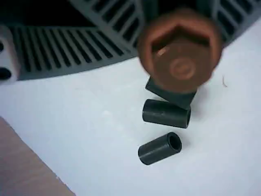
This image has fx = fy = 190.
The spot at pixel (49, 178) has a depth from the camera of 20 centimeters.
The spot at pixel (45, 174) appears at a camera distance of 21 centimeters.
